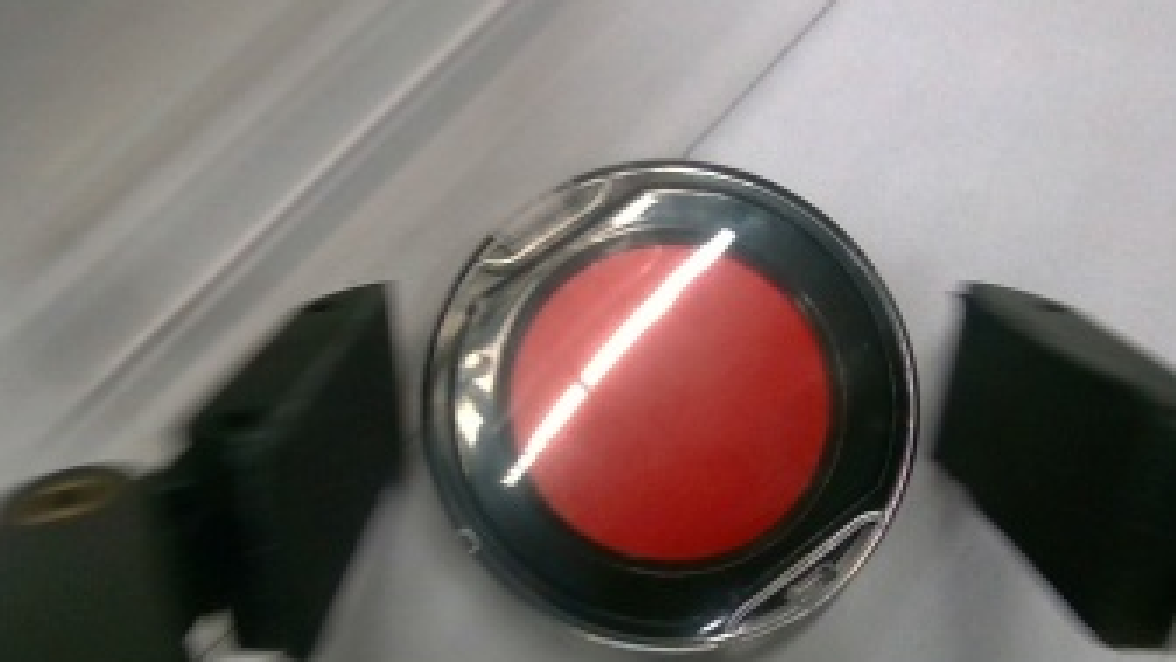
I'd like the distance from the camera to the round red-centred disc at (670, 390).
9.7 centimeters.
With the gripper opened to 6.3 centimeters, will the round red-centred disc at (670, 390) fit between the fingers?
Yep.
